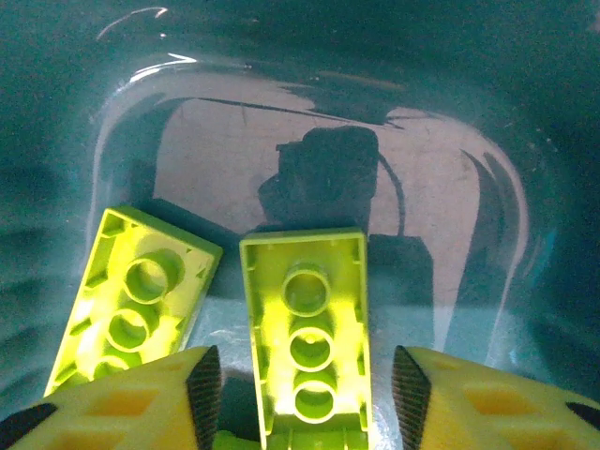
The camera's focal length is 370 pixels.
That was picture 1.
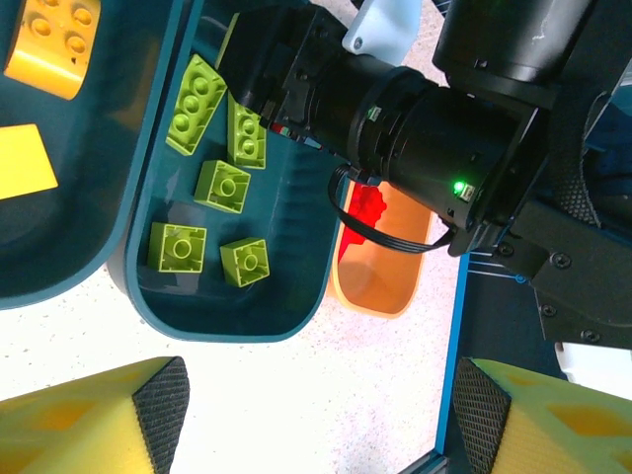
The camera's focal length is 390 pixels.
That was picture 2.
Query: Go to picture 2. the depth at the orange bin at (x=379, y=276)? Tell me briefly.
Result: 18.3 in from the camera.
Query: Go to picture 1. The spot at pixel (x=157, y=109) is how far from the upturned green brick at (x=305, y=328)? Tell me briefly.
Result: Roughly 2.8 in.
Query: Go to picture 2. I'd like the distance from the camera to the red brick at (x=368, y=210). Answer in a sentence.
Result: That's 16.8 in.
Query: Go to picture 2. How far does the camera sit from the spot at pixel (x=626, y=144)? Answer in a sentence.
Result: The depth is 5.9 in.
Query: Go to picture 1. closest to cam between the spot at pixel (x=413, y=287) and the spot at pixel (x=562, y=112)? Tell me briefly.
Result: Should be the spot at pixel (x=562, y=112).
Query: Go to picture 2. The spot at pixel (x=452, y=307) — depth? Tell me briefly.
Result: Around 27.5 in.
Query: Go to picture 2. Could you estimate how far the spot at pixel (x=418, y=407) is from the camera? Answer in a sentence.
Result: That's 24.6 in.
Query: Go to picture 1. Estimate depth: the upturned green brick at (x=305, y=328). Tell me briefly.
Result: Looks like 3.8 in.
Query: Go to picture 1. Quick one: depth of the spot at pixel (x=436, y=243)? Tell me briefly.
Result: Approximately 4.1 in.
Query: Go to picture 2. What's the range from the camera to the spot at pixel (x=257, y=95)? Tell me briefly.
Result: Around 8.7 in.
